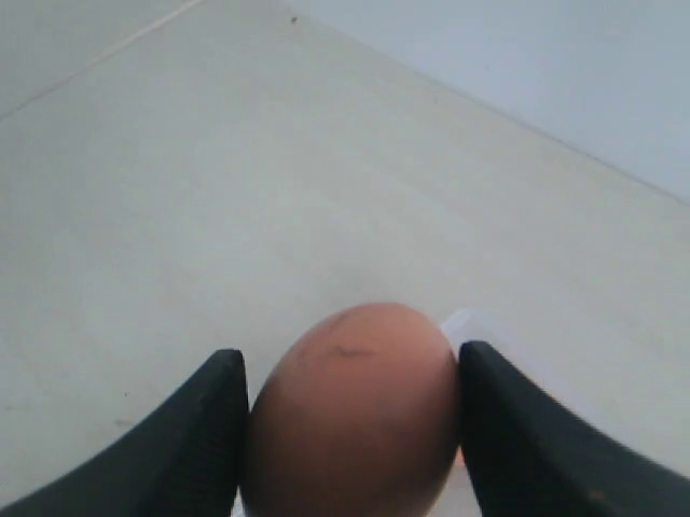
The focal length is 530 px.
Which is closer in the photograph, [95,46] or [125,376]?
[125,376]

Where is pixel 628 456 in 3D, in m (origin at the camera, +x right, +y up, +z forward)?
(0.039, -0.030, 0.073)

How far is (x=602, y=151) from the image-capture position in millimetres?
376

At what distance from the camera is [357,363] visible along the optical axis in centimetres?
10.2

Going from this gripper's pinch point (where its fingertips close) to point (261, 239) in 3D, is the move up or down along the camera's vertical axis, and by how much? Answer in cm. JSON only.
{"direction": "up", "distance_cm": 3.3}

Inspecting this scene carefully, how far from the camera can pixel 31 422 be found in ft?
1.079

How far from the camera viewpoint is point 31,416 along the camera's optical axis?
331 millimetres

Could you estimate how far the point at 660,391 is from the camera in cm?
29.7

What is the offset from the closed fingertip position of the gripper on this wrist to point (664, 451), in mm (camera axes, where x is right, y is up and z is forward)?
(166, -77, 158)

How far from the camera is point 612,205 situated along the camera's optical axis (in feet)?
1.227

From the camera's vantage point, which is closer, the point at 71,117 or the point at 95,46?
the point at 71,117

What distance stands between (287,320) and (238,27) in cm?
35.9

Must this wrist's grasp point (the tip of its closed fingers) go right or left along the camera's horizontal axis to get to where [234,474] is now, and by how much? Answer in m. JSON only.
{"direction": "left", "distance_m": 0.023}

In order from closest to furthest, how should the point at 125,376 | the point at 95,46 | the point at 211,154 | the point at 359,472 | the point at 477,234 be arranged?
the point at 359,472
the point at 125,376
the point at 477,234
the point at 211,154
the point at 95,46

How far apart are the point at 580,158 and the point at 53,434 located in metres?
0.398

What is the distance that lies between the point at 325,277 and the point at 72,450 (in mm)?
184

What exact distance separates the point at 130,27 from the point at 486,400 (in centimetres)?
61.7

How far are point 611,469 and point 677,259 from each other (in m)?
0.329

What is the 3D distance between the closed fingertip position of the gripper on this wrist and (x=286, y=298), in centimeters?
24.4

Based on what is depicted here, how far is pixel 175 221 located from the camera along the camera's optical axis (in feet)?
1.358

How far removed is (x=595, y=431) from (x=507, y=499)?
20 millimetres

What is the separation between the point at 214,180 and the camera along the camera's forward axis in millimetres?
436

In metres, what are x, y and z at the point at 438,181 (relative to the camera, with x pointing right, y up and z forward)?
(0.073, 0.044, 0.407)

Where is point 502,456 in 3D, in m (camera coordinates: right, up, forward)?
(0.027, -0.037, 0.090)

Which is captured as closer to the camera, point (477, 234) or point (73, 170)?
point (477, 234)

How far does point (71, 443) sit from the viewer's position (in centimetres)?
31.8

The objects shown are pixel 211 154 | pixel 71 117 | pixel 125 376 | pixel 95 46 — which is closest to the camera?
pixel 125 376
